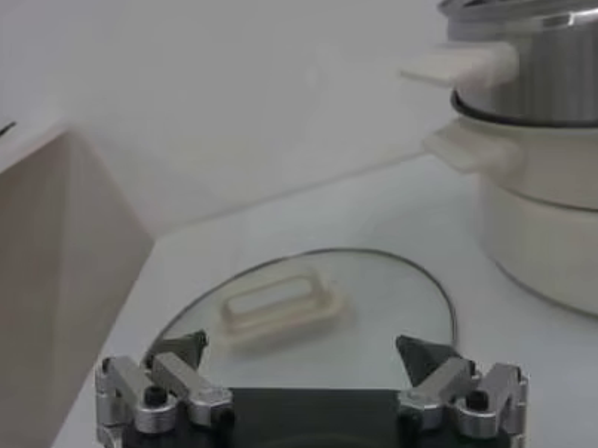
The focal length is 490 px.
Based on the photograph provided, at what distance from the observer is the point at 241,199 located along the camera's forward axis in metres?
0.73

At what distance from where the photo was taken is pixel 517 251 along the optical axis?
0.38 meters

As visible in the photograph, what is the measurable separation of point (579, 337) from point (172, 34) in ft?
1.88

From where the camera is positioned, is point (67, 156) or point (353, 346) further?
point (67, 156)

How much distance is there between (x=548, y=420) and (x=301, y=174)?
48.8cm

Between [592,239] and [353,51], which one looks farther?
[353,51]

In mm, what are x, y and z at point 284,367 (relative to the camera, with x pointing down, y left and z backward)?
(117, 13, -399)

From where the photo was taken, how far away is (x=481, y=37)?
0.31 meters

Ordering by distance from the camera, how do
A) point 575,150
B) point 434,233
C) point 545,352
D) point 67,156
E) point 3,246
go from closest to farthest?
point 575,150
point 545,352
point 434,233
point 67,156
point 3,246

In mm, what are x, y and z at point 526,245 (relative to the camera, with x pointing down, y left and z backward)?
(16, -167, -363)

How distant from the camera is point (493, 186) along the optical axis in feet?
1.24

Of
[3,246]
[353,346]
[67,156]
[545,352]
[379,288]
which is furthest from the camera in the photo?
[3,246]

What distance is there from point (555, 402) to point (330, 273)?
0.24 metres

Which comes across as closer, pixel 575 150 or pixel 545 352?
pixel 575 150

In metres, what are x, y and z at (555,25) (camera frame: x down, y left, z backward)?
(-0.105, -0.136, -0.261)

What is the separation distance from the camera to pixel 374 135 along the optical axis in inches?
27.43

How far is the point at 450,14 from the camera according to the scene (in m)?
0.34

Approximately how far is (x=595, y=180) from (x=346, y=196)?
1.254ft

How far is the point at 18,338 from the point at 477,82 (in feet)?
2.80

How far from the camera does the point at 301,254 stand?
548mm

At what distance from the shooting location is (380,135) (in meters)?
0.70

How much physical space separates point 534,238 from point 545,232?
0.039 ft

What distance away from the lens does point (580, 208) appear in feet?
1.02
